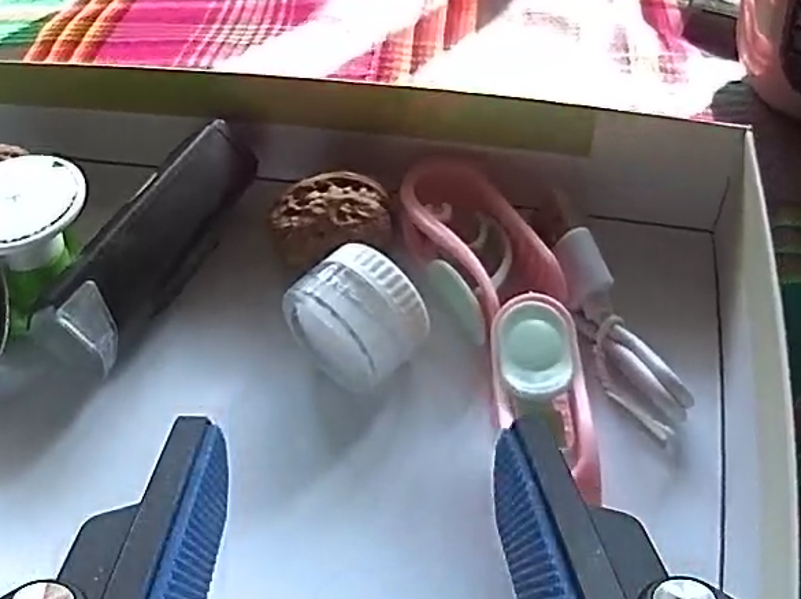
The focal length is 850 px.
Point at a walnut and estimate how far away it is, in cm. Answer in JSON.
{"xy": [325, 209], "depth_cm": 18.8}
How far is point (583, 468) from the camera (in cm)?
14.2
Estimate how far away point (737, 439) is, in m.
0.155
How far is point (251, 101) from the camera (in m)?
0.211
